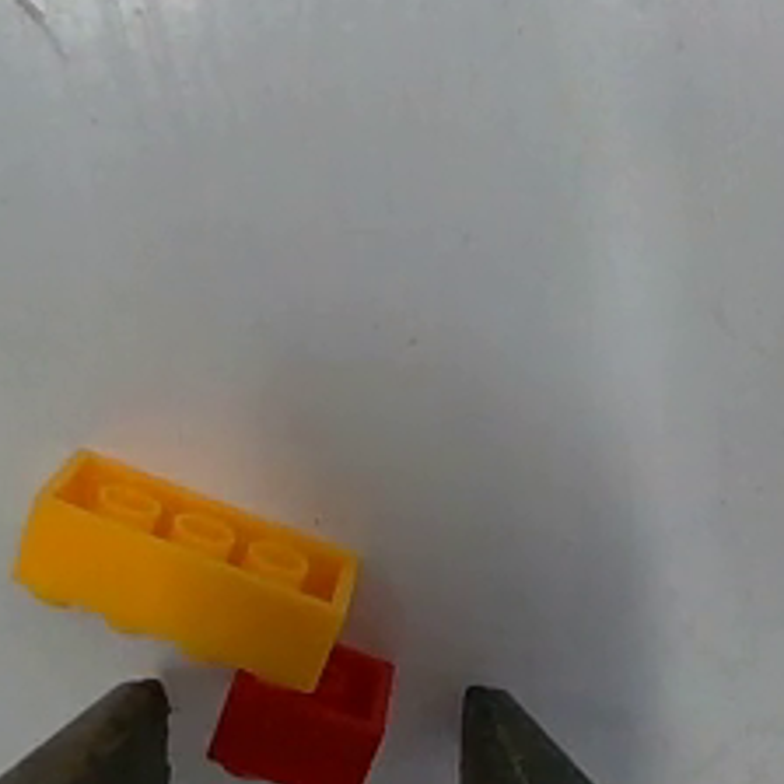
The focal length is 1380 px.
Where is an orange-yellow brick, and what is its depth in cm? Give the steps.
Pixel: (183, 572)
Endpoints: (34, 513), (342, 630)
Size in the image = sqrt((342 - 34)^2 + (630 - 513)^2) = 329 px
Actual size: about 3.1 cm
Depth = focal length * actual size / size in the image = 1380 * 3.1 / 329 = 13.0 cm
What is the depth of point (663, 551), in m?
0.14
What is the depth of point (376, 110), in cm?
12.9
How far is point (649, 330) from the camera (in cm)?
13.4
